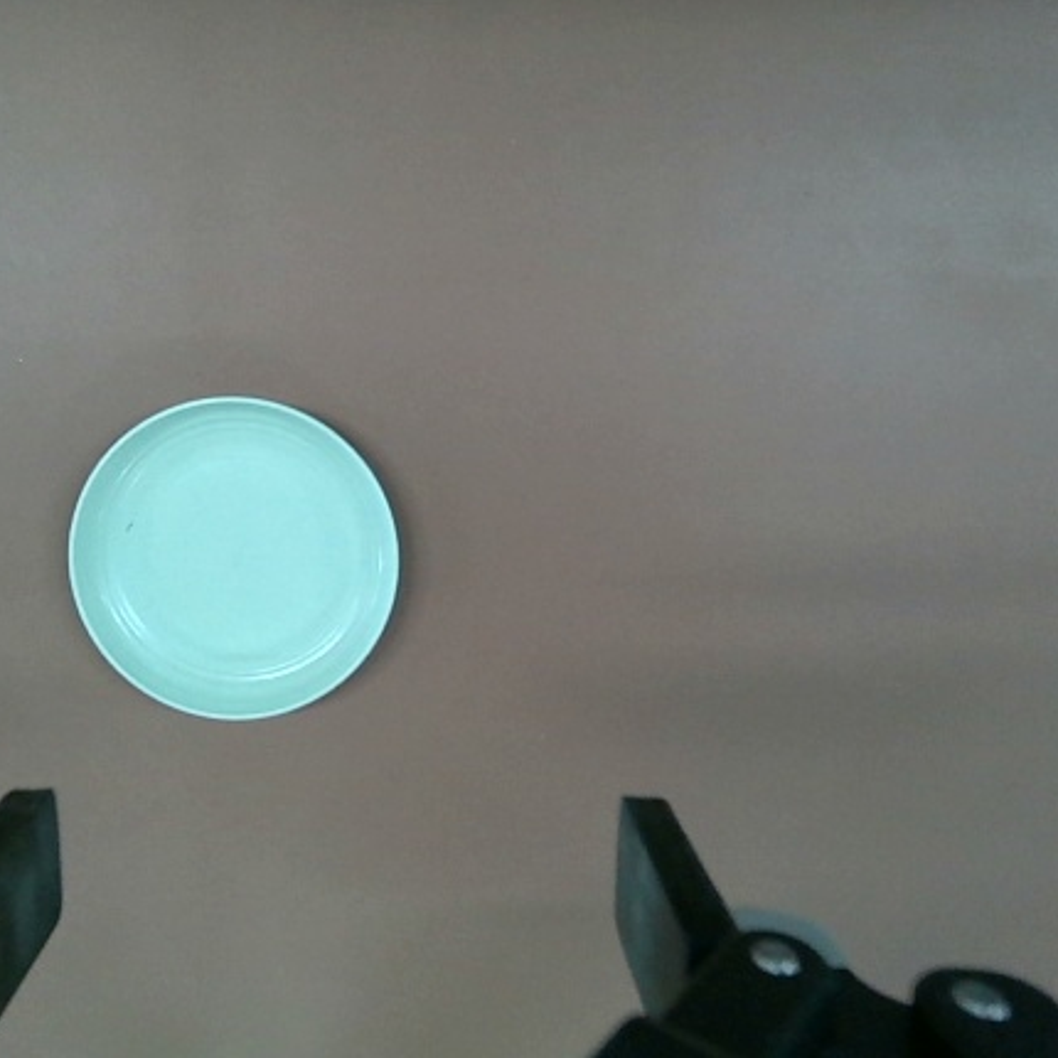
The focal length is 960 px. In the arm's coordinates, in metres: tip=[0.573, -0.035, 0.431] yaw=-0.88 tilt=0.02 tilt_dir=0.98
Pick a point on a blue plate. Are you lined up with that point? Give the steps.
Blue plate: at (232, 530)
Where the gripper would land: (389, 505)
Gap right in the picture ~ -0.099 m
Gap up in the picture ~ -0.016 m
Picture right, in the arm's axes = (cos(yaw), sin(yaw)) = (cos(-0.88), sin(-0.88)) = (0.637, -0.771)
Picture up, in the arm's axes = (-sin(yaw), cos(yaw)) = (0.771, 0.637)
Move = gap right * picture right + gap up * picture up = -0.099 * (0.637, -0.771) + (-0.016) * (0.771, 0.637) = (-0.075, 0.066) m
Goal = tip + move = (0.573, -0.035) + (-0.075, 0.066) = (0.498, 0.031) m
Length of the move = sqrt((-0.075)**2 + 0.066**2) = 0.100 m
Lined up (within 0.02 m)? 0.100 >= 0.02, so no
